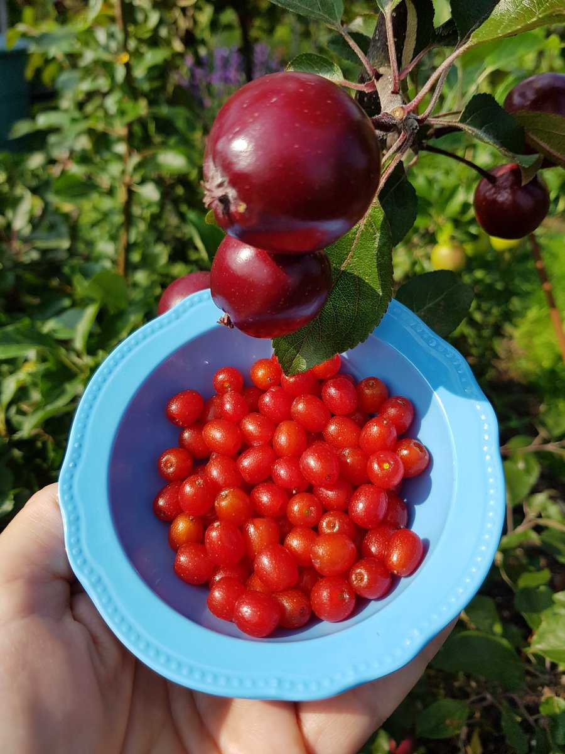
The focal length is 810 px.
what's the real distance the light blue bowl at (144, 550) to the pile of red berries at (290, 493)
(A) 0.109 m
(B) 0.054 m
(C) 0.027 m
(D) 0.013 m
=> B
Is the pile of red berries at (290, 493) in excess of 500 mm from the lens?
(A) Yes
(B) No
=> B
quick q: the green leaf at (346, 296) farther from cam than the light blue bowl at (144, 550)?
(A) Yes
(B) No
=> B
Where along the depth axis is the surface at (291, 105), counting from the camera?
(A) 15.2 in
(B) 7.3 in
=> B
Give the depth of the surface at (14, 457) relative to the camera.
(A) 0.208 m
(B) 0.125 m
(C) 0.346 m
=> C
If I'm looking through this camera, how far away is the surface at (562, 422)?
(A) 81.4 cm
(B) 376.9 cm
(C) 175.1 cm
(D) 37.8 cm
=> D
